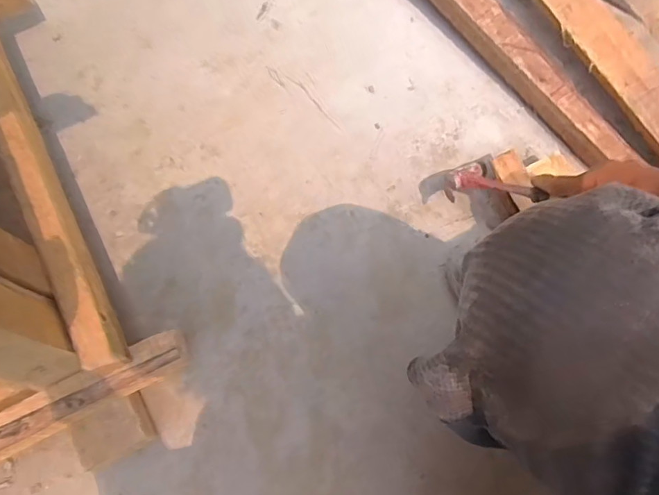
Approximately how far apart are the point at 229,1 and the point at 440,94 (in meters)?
0.352

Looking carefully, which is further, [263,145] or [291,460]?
[263,145]

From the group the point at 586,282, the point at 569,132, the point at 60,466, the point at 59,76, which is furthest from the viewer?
the point at 59,76

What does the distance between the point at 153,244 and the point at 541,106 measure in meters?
0.550

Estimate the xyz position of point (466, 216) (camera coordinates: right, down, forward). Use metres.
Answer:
(0.183, -0.040, 0.703)

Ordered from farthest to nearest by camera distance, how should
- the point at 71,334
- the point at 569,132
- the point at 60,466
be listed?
the point at 569,132
the point at 60,466
the point at 71,334

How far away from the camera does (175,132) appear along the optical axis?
74.9 cm

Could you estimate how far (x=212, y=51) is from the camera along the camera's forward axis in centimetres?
79.1

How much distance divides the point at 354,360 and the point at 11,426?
0.379 meters

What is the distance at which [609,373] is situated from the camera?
204mm

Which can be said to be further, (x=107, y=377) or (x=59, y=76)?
(x=59, y=76)

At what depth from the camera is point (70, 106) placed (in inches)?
29.99

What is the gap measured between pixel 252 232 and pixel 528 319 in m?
0.520

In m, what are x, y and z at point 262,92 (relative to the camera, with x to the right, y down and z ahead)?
(-0.096, -0.219, 0.763)

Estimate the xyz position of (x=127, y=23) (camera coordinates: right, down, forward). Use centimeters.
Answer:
(-30.6, -33.6, 81.3)

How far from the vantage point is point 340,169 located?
72.8 cm

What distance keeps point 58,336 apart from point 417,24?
64.5 cm

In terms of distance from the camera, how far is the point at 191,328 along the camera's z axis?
0.658 metres

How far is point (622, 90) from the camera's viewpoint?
66.7 centimetres

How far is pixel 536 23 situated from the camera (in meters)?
0.812

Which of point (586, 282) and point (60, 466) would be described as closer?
point (586, 282)

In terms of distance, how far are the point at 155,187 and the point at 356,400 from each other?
1.296ft

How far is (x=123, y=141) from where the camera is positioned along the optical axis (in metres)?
0.746
